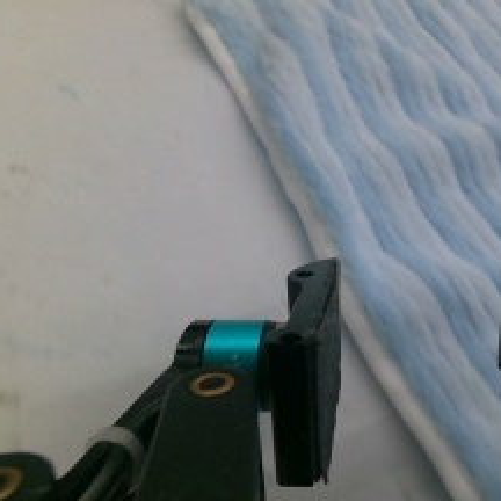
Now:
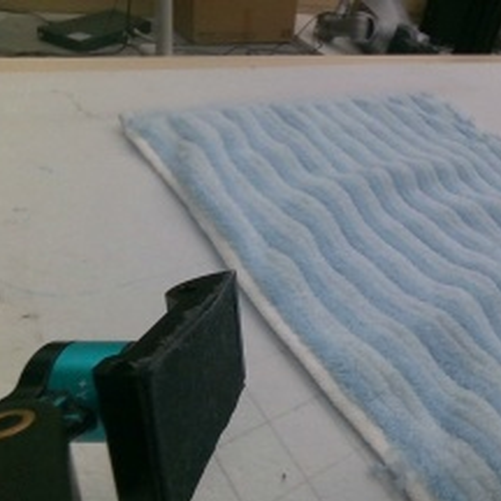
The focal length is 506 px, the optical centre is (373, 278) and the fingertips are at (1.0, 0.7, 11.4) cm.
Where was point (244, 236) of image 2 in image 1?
[348, 220]
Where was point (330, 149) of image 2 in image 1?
[485, 75]
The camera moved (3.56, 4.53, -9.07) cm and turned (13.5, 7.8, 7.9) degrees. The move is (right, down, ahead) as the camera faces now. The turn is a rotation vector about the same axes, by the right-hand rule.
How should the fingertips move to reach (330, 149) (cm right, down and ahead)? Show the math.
Same point in image 1: (485, 75)
Lens distortion: small
With the camera's turn undone = (485, 75) rotated by (-13.5, -7.8, -7.9) degrees = (391, 198)
Shift in x = 391 - 330 = 61 px
Pixels from centre = 391 - 373 = 18 px
Depth = (focal length * move right - pixels from centre * move ahead) / shift = (506 * 3.56 - 18 * (-9.07)) / 61 = (1801.36 - (-163.26)) / 61 = 1964.62 / 61 = 32.2 cm
Right of the camera = (x - centre x) * depth / focal length = (330 - 373) * 32.2 / 506 = -2.7 cm
Down from the camera = (y - centre y) * depth / focal length = (149 - 278) * 32.2 / 506 = -8.2 cm
Offset = (right, down, depth) - fingertips = (-2.7, -8.2, 32.2) - (1.0, 0.7, 11.4) = (-3.7, -8.9, 20.8) cm
Between the fingers? no
